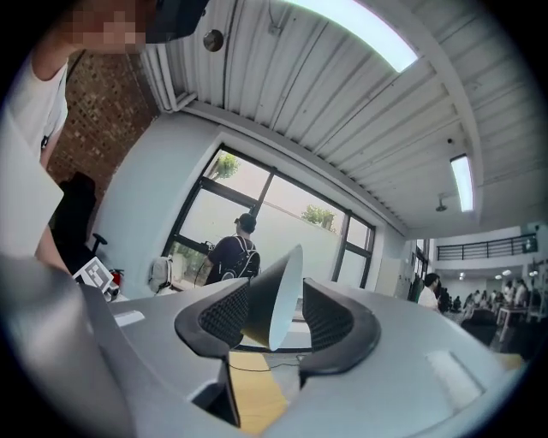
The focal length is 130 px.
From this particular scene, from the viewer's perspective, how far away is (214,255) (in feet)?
3.463

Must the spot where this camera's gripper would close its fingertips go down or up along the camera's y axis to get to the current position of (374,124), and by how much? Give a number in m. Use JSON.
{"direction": "up", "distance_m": 1.061}

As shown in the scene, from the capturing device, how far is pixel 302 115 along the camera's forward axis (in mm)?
1323

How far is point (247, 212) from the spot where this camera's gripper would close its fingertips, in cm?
174.7

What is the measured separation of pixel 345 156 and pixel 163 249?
110.52 inches

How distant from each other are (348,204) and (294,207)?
1.050 meters

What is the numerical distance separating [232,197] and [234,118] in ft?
3.742

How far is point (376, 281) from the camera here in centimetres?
201.5

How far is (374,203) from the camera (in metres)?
2.146

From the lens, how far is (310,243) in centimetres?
206.4

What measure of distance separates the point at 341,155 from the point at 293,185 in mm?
891

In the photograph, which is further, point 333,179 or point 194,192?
point 333,179

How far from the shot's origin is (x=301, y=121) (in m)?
1.402

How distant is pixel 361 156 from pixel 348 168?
1.054ft

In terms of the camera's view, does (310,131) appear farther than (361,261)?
No

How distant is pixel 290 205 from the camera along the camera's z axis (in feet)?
6.803

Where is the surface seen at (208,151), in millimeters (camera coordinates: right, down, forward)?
(-917, -870, 1542)

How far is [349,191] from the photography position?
2028mm

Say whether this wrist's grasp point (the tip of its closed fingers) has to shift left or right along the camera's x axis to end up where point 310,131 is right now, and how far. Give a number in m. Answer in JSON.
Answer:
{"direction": "right", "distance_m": 0.462}

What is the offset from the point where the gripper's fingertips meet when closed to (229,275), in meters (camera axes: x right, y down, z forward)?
(-0.365, 0.439, 0.853)

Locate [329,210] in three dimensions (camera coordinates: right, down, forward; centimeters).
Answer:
(100.2, -10.2, 231.0)

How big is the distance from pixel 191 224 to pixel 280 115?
6.085 feet

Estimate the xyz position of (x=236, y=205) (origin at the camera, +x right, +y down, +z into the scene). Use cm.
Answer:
(-54.9, -13.8, 177.4)

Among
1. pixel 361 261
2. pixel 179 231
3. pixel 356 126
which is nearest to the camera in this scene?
pixel 356 126

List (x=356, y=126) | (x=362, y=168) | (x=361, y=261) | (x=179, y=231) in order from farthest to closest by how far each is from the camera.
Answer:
1. (x=361, y=261)
2. (x=362, y=168)
3. (x=179, y=231)
4. (x=356, y=126)

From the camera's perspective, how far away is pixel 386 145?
118.2 centimetres

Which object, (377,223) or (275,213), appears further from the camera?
(377,223)
